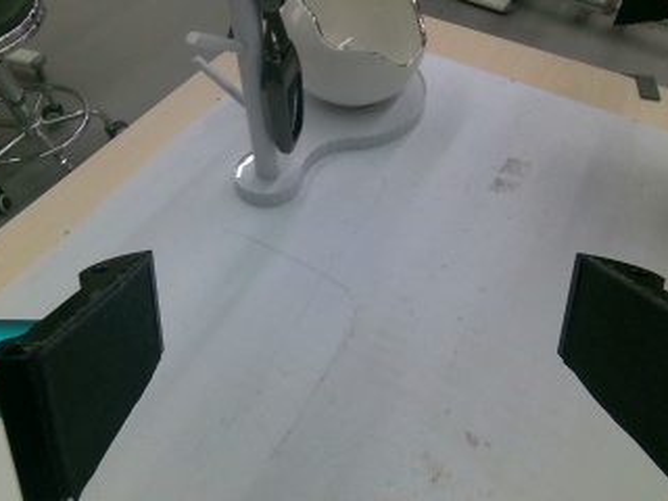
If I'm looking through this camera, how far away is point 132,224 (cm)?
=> The depth is 37.0 centimetres.
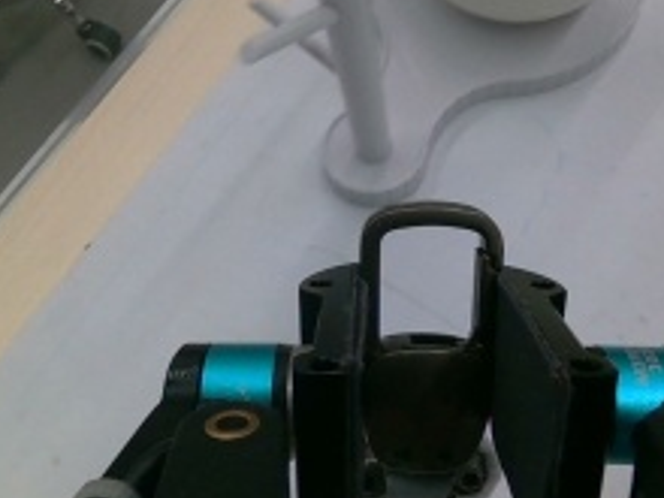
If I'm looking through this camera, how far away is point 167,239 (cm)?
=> The depth is 37.9 centimetres.
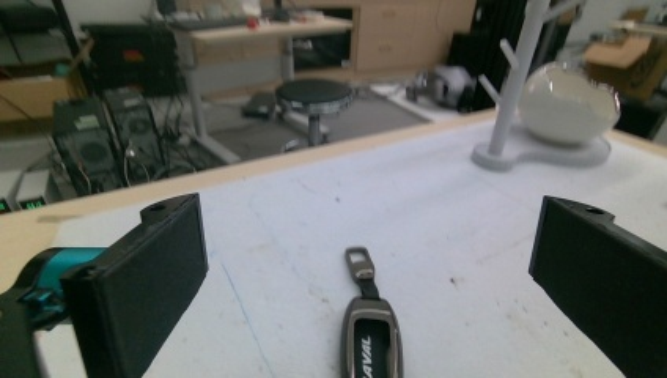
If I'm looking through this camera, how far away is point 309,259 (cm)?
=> The depth is 31.7 centimetres.
